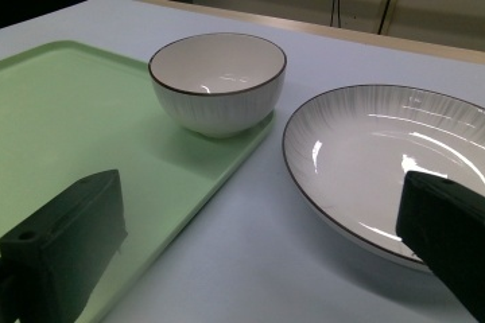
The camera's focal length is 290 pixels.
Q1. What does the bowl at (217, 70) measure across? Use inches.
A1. Maybe 4.0 inches.

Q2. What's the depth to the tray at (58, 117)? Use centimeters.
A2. Estimated at 30.3 centimeters.

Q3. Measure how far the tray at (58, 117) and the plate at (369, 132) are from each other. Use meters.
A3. Best guess: 0.308 meters.

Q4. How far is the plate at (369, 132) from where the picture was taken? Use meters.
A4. Maybe 0.263 meters.

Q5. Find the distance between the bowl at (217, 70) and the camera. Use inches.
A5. Looks like 11.7 inches.

